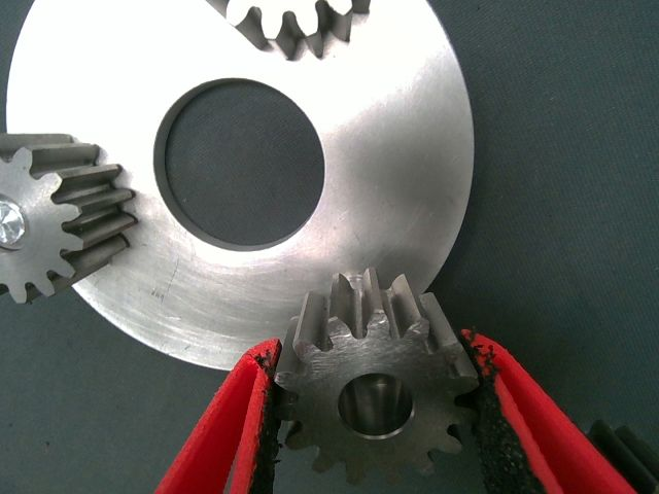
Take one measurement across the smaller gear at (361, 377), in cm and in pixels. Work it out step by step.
True size ≈ 3.9 cm
Endpoints: (283, 392), (469, 358)
Apparent size = √((469 − 283)² + (392 − 358)²) = 189 px
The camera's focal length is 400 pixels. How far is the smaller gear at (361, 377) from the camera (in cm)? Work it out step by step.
Depth = focal length × true size ÷ apparent size = 400 × 3.9 ÷ 189 = 8.3 cm
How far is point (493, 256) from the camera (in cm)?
13.1
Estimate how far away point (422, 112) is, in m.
0.111
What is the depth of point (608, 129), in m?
0.121
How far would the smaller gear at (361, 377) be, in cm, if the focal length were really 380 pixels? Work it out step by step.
Depth = focal length × true size ÷ apparent size = 380 × 3.9 ÷ 189 = 7.8 cm
